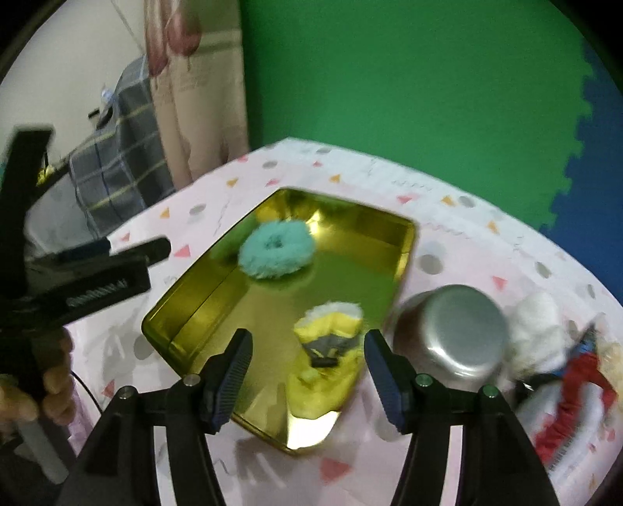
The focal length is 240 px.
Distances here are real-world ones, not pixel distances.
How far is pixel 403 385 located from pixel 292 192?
261 mm

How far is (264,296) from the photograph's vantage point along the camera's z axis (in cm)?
24.1

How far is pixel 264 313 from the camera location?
0.227 metres

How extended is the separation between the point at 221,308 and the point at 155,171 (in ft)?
2.333

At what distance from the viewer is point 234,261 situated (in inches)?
10.39

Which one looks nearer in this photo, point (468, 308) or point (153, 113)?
point (468, 308)

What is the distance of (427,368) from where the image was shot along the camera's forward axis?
151mm

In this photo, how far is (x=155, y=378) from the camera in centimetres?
18.3

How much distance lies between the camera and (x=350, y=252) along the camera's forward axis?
270 mm

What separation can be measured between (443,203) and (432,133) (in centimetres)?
13.8

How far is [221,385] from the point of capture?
7.5 cm

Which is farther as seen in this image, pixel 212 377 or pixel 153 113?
pixel 153 113

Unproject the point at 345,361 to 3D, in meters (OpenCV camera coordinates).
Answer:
(0.026, 0.065, 0.157)

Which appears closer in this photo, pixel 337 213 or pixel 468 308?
pixel 468 308

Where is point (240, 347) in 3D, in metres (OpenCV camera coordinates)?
(-0.030, 0.036, 0.102)

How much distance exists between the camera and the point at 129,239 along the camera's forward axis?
13.28 inches

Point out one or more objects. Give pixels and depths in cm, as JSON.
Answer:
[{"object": "fluffy teal scrunchie", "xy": [277, 249], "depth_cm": 25.1}, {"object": "gold metal tray", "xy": [195, 300], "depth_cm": 22.5}, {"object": "upturned steel bowl", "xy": [452, 331], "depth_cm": 15.4}]

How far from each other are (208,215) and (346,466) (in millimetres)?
368
